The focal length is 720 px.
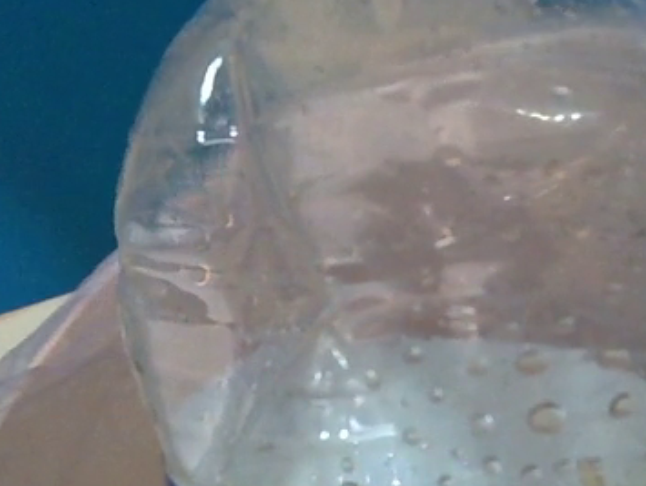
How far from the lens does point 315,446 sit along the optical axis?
0.05 metres

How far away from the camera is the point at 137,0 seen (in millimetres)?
315

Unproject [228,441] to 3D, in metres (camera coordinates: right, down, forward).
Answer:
(-0.007, 0.015, 0.054)

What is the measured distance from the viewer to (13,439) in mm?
177

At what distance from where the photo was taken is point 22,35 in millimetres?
332

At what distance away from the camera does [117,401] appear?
7.62 inches

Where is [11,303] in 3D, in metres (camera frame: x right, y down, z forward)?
(-0.202, 0.040, 0.497)

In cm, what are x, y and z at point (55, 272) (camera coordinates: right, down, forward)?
(-16.4, 1.9, 46.9)

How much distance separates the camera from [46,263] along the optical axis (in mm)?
460

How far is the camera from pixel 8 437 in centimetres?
17.6

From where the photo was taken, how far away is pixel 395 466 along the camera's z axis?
0.05m

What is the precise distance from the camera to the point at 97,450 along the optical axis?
0.19 m
